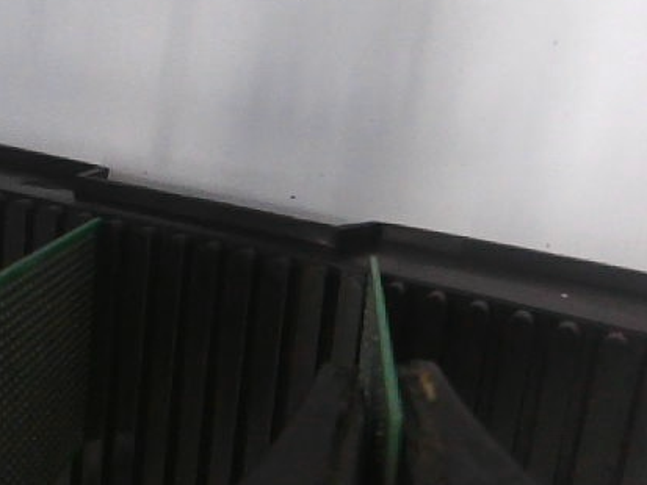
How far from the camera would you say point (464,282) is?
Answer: 171 millimetres
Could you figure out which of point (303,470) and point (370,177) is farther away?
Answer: point (370,177)
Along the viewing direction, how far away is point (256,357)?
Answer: 185 millimetres
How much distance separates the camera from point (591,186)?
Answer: 185 millimetres
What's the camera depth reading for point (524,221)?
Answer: 191 millimetres
